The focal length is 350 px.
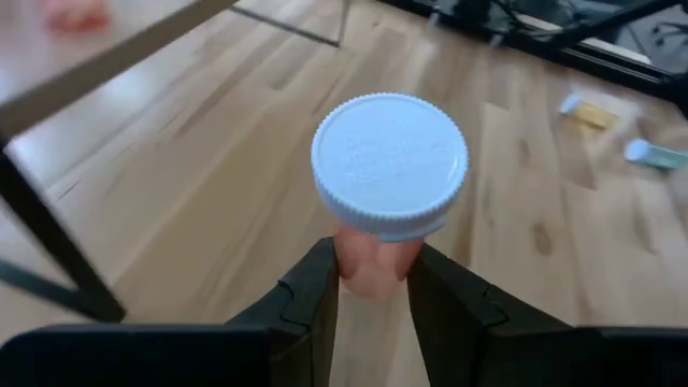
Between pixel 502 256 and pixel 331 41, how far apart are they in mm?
347

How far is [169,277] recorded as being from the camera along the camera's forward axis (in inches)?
8.69

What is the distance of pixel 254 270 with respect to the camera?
0.772 feet

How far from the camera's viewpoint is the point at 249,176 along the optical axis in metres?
0.287

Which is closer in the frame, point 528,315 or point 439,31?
point 528,315

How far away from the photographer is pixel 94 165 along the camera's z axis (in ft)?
0.867

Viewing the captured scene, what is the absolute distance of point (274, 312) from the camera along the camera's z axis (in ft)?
0.203

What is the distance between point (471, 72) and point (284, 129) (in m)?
0.302

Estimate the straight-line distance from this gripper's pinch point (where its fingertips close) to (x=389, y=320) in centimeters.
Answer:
13.9

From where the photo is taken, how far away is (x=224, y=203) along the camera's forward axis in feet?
0.872

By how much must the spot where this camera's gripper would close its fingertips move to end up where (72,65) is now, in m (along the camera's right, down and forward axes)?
(-0.102, -0.063, 0.007)

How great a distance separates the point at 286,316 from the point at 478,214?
283 mm

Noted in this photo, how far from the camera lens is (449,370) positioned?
7.3 cm

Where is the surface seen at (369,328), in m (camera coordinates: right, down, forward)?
(0.015, 0.086, 0.226)

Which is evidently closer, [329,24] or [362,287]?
[362,287]

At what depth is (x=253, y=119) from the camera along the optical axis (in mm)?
334

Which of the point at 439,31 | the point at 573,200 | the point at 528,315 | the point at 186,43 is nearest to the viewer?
the point at 528,315

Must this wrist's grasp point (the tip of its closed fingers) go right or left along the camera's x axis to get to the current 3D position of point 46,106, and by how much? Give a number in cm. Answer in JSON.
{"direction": "left", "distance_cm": 10.7}

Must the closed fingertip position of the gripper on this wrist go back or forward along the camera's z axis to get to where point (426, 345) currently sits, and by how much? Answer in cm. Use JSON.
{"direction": "back", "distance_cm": 2.4}

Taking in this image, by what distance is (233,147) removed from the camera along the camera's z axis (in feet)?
0.999

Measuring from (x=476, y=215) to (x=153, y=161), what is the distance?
0.909 ft

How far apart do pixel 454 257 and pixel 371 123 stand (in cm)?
23.7

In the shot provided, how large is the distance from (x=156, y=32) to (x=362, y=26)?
1.399 ft

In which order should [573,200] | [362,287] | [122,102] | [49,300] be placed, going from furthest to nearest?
[573,200] > [122,102] > [49,300] > [362,287]

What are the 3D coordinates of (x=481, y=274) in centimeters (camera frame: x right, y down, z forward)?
(10.5, 6.1, 27.1)

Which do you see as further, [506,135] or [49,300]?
[506,135]

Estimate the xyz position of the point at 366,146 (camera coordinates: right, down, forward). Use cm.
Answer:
(0.3, -0.8, 5.9)
